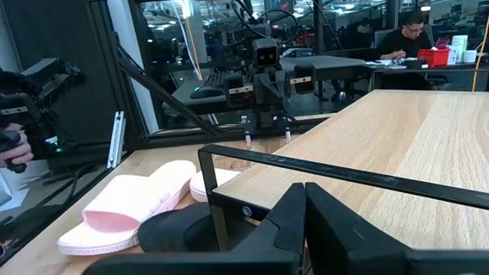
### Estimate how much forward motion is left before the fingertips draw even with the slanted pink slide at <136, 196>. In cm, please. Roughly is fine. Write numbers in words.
twenty-five centimetres

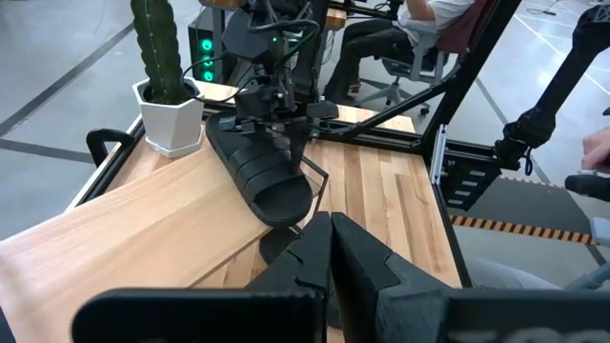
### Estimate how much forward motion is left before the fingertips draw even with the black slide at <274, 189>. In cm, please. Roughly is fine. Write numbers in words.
thirty-two centimetres

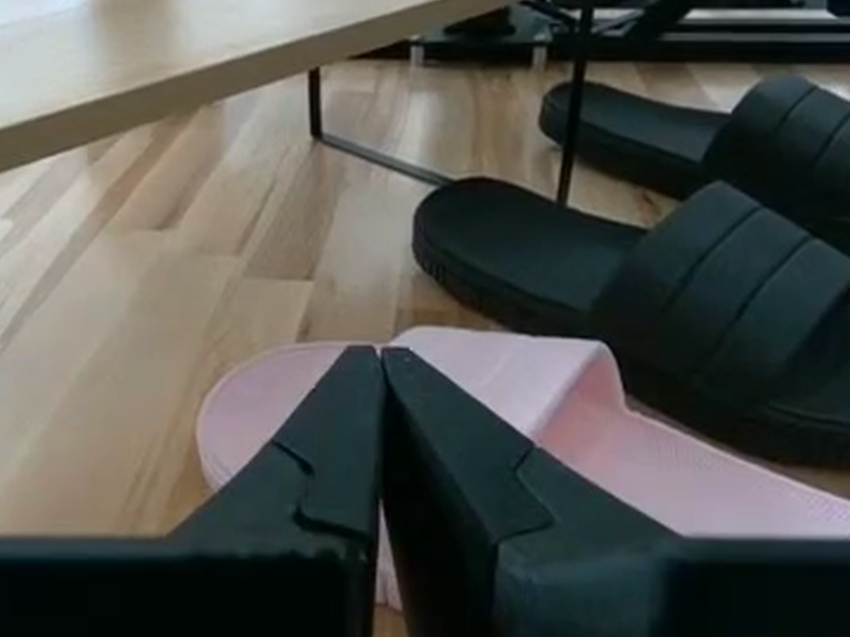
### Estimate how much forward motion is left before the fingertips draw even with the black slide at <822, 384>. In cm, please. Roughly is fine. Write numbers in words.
fifteen centimetres

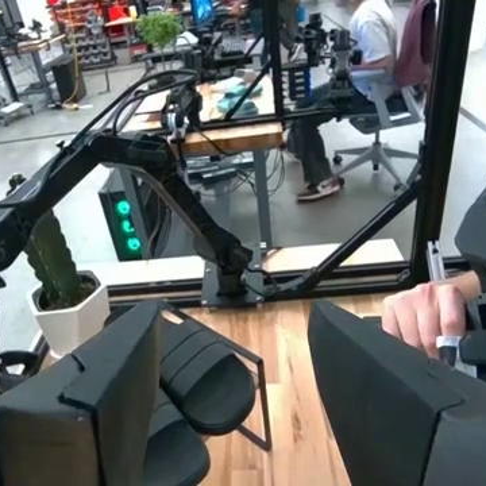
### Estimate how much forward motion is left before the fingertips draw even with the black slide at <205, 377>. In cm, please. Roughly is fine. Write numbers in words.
thirty-two centimetres

